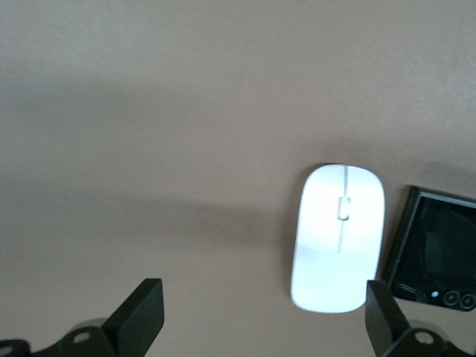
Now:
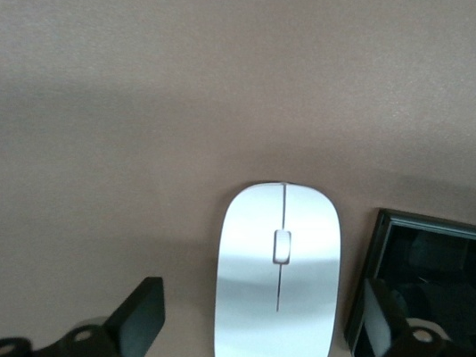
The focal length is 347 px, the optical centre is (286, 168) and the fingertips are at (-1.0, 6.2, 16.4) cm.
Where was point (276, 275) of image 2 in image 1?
[339, 228]
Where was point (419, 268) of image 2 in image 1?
[439, 227]
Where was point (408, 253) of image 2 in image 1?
[432, 217]
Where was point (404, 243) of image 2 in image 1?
[429, 209]
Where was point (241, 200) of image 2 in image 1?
[316, 176]
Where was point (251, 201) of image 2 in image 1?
[322, 176]
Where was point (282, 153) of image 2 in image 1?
[343, 144]
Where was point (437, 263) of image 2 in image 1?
[452, 224]
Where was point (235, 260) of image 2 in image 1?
[310, 217]
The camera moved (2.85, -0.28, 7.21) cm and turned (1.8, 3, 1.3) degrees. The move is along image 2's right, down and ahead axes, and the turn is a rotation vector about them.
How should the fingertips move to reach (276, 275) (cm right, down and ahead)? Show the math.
In image 1: (339, 228)
Lens distortion: small
Corrected for the turn = (339, 228) rotated by (-1.8, -3, -1.3) degrees = (322, 238)
Disparity in x = 322 - 276 = 46 px
Pixels from centre = 322 - 286 = 36 px
Depth = (focal length · move right - pixels from centre · move ahead) / disparity = (347 · 2.85 - 36 · 7.21) / 46 = (988.95 - 259.56) / 46 = 729.39 / 46 = 15.9 cm
Right of the camera = (x - centre x) · depth / focal length = (276 - 286) · 15.9 / 347 = -0.5 cm
Down from the camera = (y - centre y) · depth / focal length = (275 - 168) · 15.9 / 347 = 4.9 cm
From the fingertips = (right, down, depth) - fingertips = (-0.5, 4.9, 15.9) - (-1.0, 6.2, 16.4) = (0.5, -1.3, -0.5) cm
Between the fingers? maybe
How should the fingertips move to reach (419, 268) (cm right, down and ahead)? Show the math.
In image 1: (439, 227)
Lens distortion: small
Corrected for the turn = (439, 227) rotated by (-1.8, -3, -1.3) degrees = (420, 234)
Disparity in y = 234 - 268 = -34 px
Pixels from centre = 234 - 168 = 66 px
Depth = (focal length · move down - pixels from centre · move ahead) / disparity = (347 · (-0.28) - 66 · 7.21) / (-34) = (-97.16 - 475.86) / (-34) = -573.02 / (-34) = 16.9 cm
Right of the camera = (x - centre x) · depth / focal length = (419 - 286) · 16.9 / 347 = 6.5 cm
Down from the camera = (y - centre y) · depth / focal length = (268 - 168) · 16.9 / 347 = 4.9 cm
From the fingertips = (right, down, depth) - fingertips = (6.5, 4.9, 16.9) - (-1.0, 6.2, 16.4) = (7.5, -1.3, 0.5) cm
Between the fingers? no
